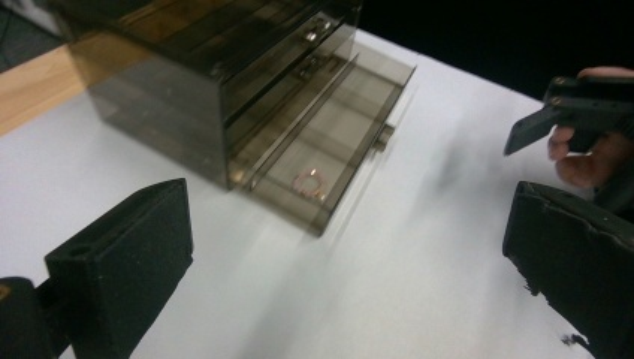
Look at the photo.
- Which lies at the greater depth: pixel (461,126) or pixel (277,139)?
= pixel (461,126)
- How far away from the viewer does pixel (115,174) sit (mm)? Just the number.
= 245
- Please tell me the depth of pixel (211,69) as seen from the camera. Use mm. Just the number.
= 175
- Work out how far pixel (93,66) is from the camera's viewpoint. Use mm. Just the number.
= 220
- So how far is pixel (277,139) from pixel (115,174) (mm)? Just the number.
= 130
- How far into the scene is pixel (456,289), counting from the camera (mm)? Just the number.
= 236
